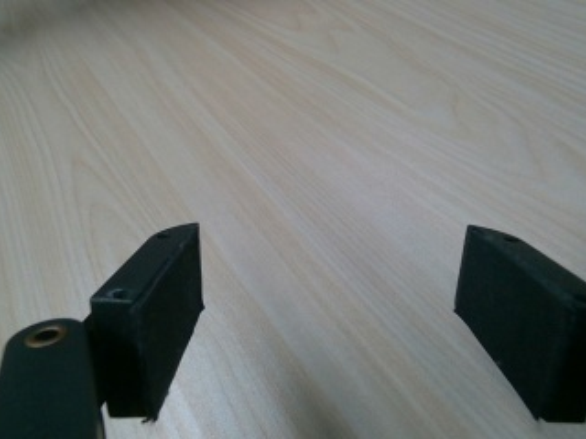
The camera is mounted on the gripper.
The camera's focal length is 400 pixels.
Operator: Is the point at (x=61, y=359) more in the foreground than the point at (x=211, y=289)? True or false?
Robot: True
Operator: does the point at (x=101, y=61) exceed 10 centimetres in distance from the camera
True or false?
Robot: True
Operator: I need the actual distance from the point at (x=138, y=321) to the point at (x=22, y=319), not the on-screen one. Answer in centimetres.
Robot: 13.6 centimetres
